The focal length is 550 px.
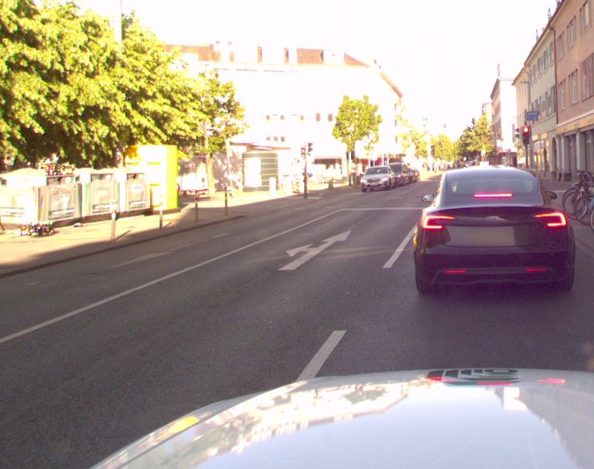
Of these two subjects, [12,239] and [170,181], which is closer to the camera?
[12,239]

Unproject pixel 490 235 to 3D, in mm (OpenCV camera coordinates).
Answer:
(2016, 50, 5564)

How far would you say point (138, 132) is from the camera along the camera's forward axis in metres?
22.1

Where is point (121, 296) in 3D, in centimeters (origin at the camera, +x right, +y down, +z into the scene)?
(-200, 70, 801)

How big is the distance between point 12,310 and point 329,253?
168 inches

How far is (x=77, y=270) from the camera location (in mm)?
11341

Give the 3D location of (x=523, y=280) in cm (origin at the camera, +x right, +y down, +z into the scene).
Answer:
(227, 50, 532)

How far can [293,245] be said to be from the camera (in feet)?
37.2

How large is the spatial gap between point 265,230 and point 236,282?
6.86 meters

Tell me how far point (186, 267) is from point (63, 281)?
5.62 ft

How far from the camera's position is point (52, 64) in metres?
17.6

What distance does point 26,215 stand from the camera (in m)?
16.9

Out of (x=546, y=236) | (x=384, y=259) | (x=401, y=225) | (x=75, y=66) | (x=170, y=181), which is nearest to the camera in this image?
(x=546, y=236)

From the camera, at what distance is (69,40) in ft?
60.3

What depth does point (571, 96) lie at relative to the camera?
98.8 ft

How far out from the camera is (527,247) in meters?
5.32

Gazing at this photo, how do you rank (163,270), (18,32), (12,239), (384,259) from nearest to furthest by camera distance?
(384,259)
(163,270)
(12,239)
(18,32)

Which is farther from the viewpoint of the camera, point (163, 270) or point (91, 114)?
point (91, 114)

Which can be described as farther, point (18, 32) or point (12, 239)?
point (18, 32)

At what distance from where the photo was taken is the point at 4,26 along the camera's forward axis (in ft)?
54.5

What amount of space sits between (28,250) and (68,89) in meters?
6.08

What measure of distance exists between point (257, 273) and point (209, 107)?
2817cm

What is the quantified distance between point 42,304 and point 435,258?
4917 mm
